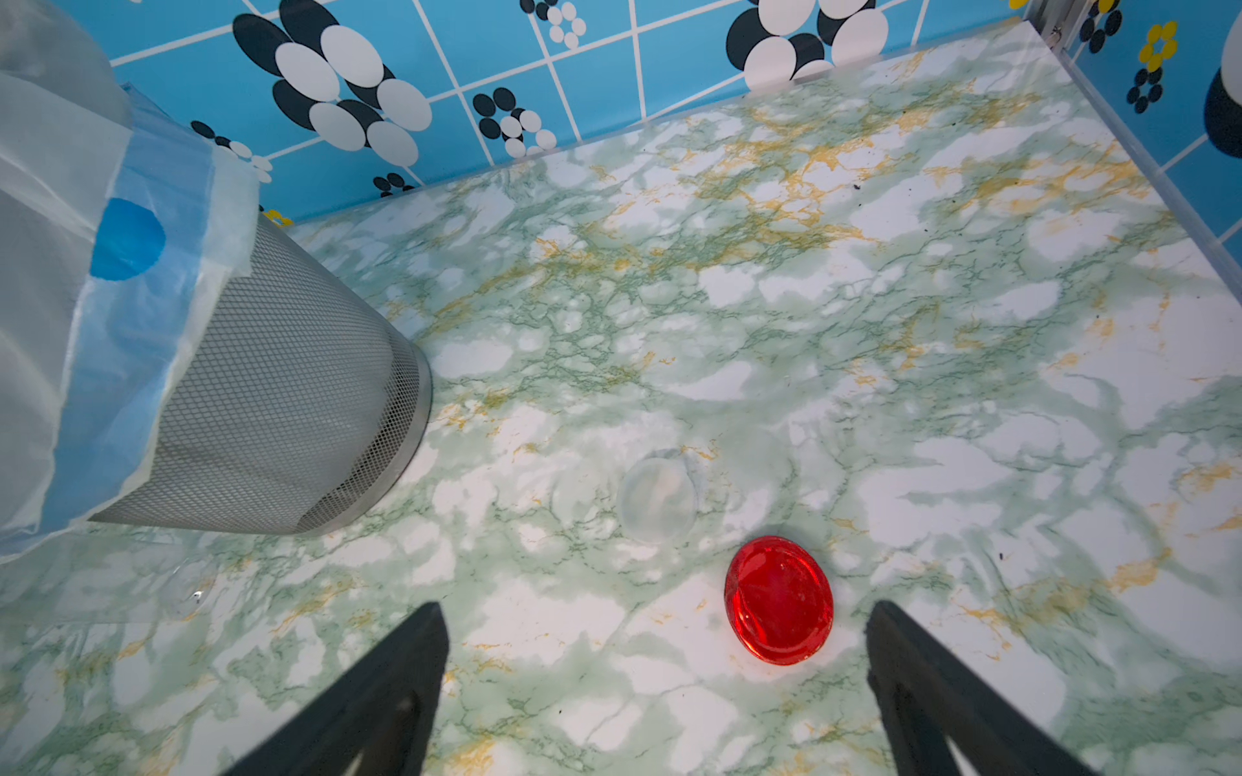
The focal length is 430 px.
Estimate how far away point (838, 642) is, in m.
0.25
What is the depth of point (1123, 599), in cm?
22.9
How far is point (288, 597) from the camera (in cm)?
34.0
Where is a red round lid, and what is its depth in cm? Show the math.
Location: (778, 593)
Edges: (731, 623), (825, 576)
Size in pixels = √((825 - 731)² + (623 - 576)²) = 105 px
True size ≈ 6.0 cm
Distance = focal length × true size / size in pixels = 430 × 6.0 / 105 = 24.6 cm
